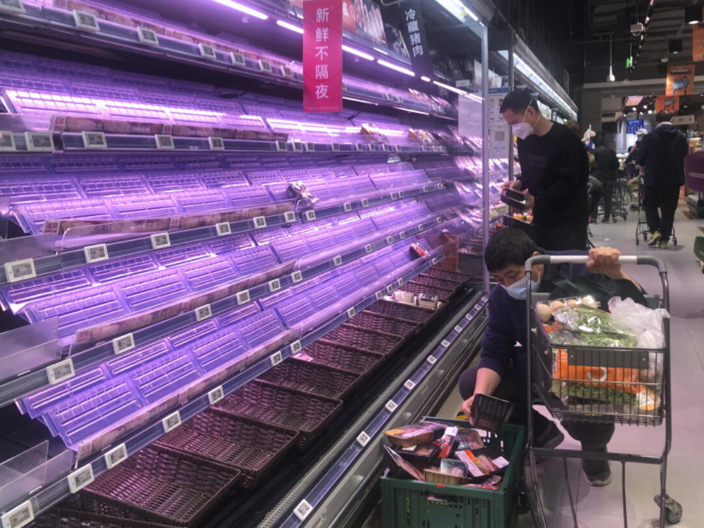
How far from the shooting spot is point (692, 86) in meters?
18.3

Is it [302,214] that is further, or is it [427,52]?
[427,52]

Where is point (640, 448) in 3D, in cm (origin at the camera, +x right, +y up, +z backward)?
(155, -99, -334)

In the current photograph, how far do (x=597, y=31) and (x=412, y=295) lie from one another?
17.1 meters

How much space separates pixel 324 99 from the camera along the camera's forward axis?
2864 mm

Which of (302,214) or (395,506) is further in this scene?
(302,214)

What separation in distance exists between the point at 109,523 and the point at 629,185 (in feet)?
56.6

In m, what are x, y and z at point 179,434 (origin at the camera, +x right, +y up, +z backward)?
(-0.70, -0.69, -2.53)

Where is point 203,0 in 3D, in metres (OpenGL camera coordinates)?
(-0.62, 1.10, -2.61)

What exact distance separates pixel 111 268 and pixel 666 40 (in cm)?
2205

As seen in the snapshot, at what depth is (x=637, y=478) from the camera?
119 inches

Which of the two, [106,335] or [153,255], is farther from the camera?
[153,255]

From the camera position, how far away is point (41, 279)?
203 centimetres

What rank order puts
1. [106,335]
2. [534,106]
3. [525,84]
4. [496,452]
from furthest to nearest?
[525,84]
[534,106]
[496,452]
[106,335]

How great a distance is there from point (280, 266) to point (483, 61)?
135 inches

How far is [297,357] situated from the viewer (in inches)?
130

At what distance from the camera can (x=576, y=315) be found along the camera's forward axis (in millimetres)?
2100

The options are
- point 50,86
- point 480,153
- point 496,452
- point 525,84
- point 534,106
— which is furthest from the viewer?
point 525,84

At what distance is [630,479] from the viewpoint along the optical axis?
3019 mm

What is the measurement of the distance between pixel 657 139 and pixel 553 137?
5.48 m

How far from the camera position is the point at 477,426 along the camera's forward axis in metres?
2.48

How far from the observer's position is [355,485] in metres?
2.54

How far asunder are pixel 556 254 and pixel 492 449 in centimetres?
93
